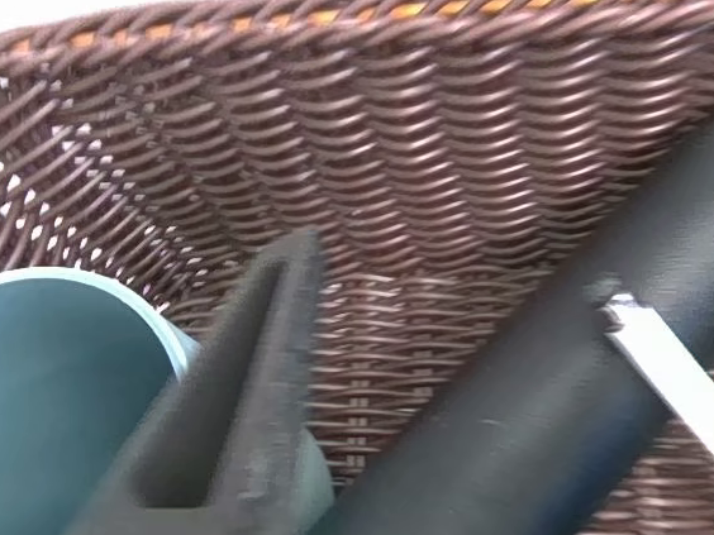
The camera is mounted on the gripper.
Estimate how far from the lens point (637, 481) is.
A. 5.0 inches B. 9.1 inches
B.
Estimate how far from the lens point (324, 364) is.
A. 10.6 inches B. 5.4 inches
A.
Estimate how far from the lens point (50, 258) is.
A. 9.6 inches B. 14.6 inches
A.
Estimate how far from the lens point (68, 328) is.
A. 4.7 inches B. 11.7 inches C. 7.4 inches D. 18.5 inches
C.
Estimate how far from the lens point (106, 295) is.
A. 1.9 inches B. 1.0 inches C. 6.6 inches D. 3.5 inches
C.
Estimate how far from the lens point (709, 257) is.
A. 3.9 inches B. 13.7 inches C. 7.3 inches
C.
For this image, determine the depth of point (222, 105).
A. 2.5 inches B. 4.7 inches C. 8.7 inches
C.
